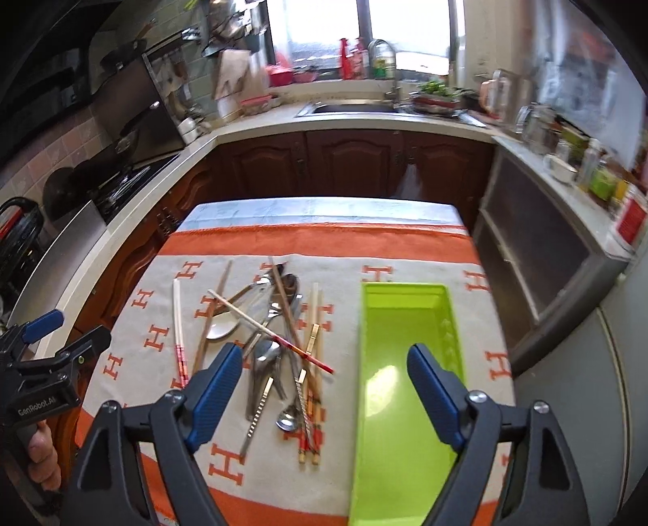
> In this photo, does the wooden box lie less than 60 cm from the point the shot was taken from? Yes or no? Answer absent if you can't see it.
absent
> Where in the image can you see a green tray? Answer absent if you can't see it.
(399, 388)
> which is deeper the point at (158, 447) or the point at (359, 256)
point at (359, 256)
